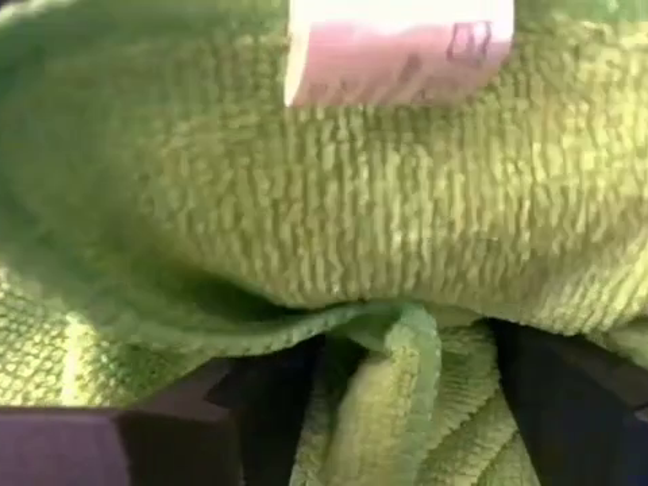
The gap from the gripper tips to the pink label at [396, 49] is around 2.7 inches.
